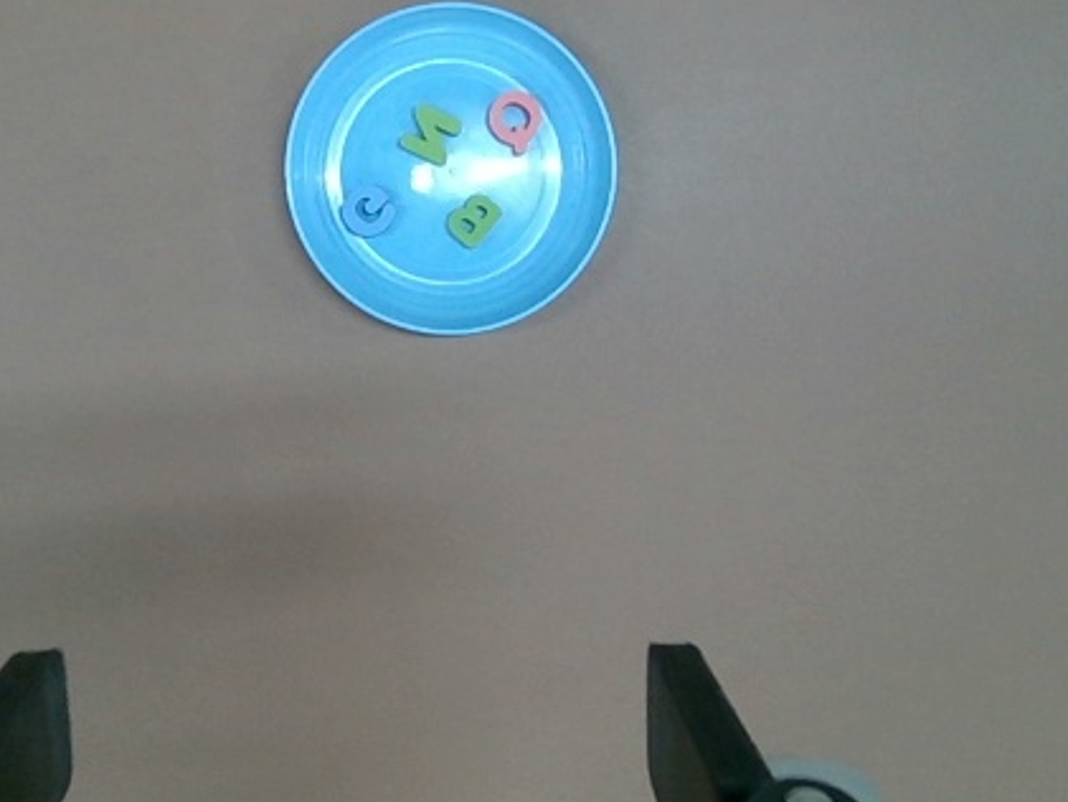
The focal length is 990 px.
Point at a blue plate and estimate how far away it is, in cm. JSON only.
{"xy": [419, 270], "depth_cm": 60.8}
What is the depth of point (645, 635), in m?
0.622
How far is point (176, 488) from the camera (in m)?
0.624
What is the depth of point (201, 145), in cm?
61.4
